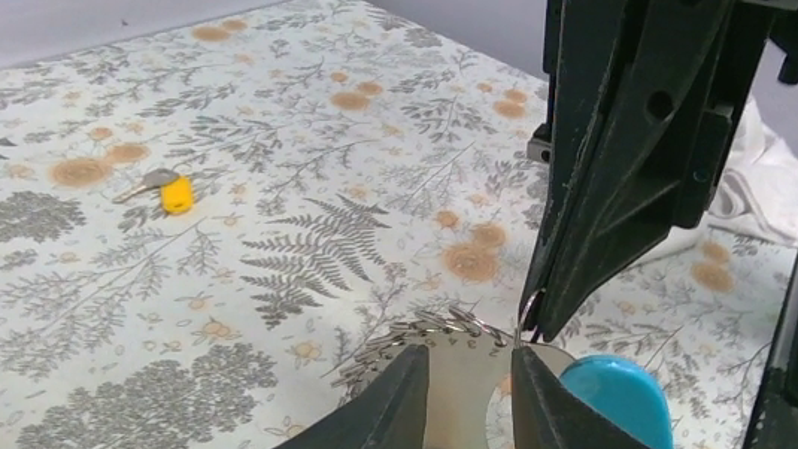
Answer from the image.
To center on the key at (160,176), the arm must translate left.
Moving straight along its axis, the tool tip reaches the level of the key at (160,176) after 28.0 centimetres.
